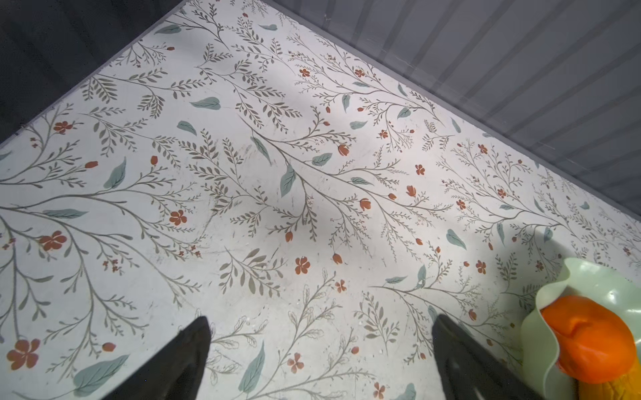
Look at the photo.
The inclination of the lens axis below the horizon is 63 degrees.
